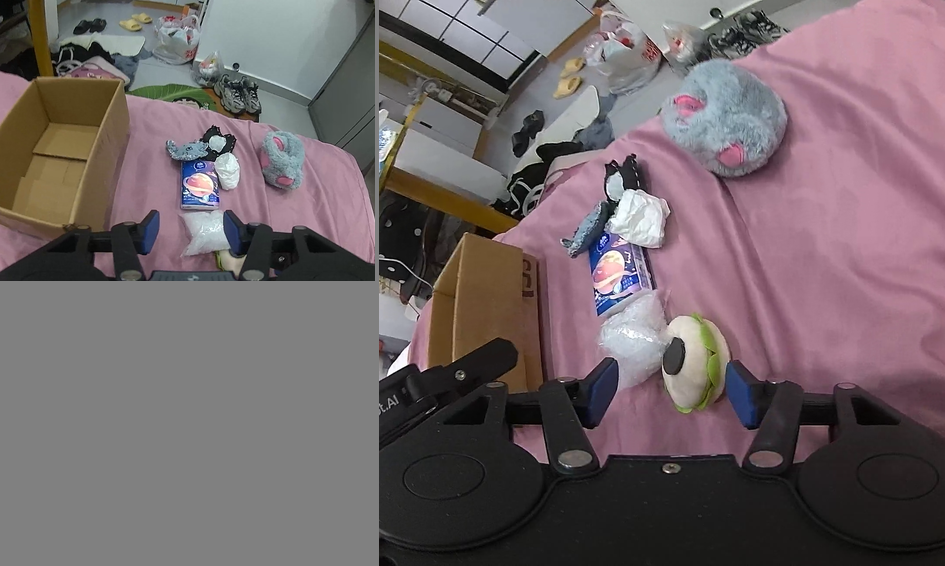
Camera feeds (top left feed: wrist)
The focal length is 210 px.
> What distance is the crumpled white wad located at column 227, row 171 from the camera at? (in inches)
11.3 in
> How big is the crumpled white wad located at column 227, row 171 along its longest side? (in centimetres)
5.3 cm
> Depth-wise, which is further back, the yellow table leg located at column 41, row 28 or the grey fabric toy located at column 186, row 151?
the yellow table leg
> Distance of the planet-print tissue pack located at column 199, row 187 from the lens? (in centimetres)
28.1 cm
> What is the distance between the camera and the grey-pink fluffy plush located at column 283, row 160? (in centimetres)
29.4 cm
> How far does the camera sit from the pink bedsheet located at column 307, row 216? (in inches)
12.1 in
